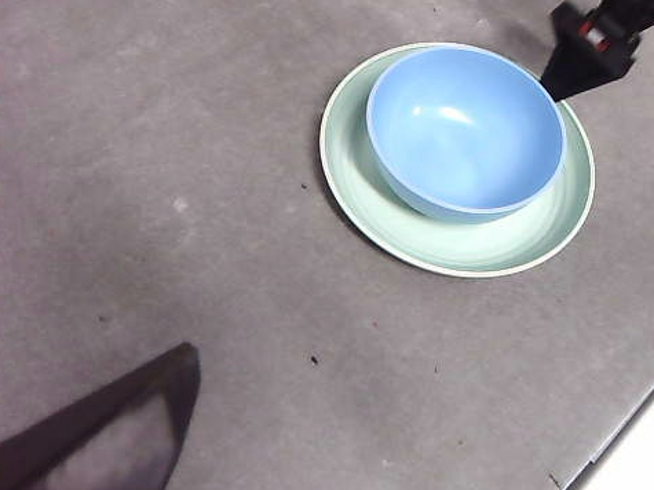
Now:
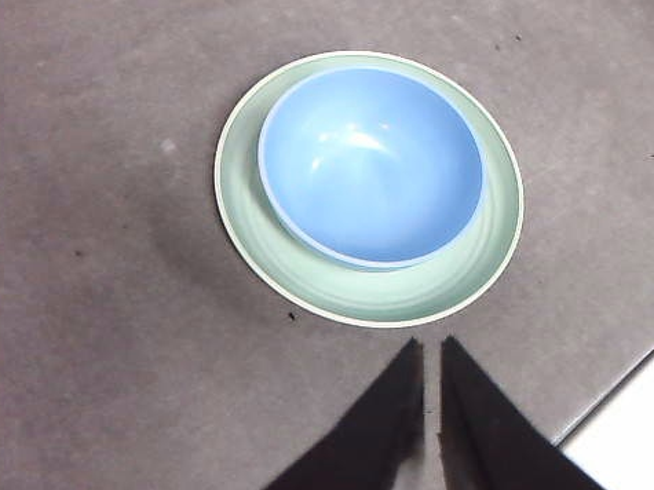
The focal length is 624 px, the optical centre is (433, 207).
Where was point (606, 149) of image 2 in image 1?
[611, 160]
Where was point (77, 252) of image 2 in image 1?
[101, 318]
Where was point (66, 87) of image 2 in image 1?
[78, 159]
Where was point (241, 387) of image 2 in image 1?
[271, 436]
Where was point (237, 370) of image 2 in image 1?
[265, 420]
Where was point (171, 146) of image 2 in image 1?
[183, 205]
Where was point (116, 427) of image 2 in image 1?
hidden
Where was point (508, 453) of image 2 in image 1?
on the gripper
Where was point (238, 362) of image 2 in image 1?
[266, 411]
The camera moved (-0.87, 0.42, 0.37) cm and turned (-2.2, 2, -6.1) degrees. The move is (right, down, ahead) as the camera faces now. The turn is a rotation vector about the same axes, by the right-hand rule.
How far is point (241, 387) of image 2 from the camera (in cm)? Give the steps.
Same point in image 1: (271, 436)
Lens distortion: small
Corrected for the turn = (271, 436) rotated by (2.2, -2, 6.1) degrees = (228, 392)
Shift in x = 228 − 241 = -13 px
Pixels from centre = 228 − 433 = -205 px
Depth = (focal length × move right − pixels from centre × move ahead) / shift = (624 × (-0.87) − (-205) × 0.37) / (-13) = (-542.88 − (-75.85)) / (-13) = -467.03 / (-13) = 35.9 cm
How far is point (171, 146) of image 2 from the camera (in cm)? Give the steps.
Same point in image 1: (183, 205)
Lens distortion: small
Corrected for the turn = (183, 205) rotated by (2.2, -2, 6.1) degrees = (160, 153)
Shift in x = 160 − 171 = -11 px
Pixels from centre = 160 − 433 = -273 px
Depth = (focal length × move right − pixels from centre × move ahead) / shift = (624 × (-0.87) − (-273) × 0.37) / (-11) = (-542.88 − (-101.01)) / (-11) = -441.87 / (-11) = 40.2 cm
